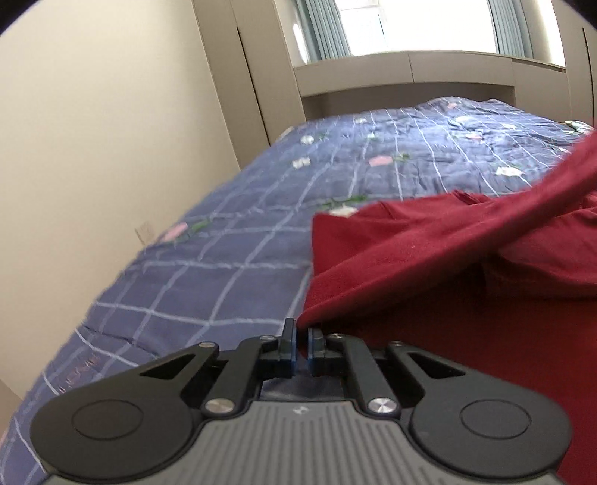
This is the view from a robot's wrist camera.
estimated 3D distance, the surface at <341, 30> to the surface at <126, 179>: 1.744 meters
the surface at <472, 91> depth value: 1.255 meters
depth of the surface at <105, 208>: 0.912 meters
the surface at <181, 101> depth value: 1.283 meters
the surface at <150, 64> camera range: 1.019 meters
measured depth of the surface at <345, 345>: 0.097 meters
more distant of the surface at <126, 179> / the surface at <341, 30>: the surface at <341, 30>
